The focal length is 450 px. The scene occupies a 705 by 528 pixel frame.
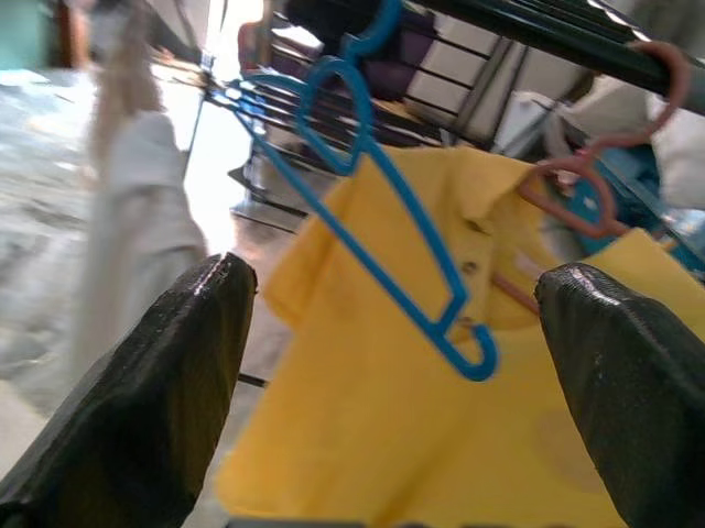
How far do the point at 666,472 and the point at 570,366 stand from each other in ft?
0.088

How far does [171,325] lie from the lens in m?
0.069

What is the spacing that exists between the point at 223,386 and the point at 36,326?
1.063m

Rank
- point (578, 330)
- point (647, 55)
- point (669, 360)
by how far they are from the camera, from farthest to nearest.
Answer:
1. point (647, 55)
2. point (578, 330)
3. point (669, 360)

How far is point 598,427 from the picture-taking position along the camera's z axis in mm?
80

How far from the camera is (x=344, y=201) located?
390 mm

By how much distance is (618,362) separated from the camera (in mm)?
74

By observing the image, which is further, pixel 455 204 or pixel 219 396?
pixel 455 204

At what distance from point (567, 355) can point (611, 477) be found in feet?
0.075

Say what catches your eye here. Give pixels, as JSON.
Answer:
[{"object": "hanger", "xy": [404, 199]}]

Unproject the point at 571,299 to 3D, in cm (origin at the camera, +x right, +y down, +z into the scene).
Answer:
(4.3, 0.8, 8.8)

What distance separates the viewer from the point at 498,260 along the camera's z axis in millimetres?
334

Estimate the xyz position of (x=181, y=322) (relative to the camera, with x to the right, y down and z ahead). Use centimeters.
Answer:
(-2.7, 1.0, 7.0)

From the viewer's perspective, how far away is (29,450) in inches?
2.25

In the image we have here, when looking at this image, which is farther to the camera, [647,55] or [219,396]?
[647,55]

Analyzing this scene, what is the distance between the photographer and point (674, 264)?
26.7 centimetres

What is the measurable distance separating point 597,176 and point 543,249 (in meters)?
0.059

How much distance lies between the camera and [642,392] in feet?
0.224
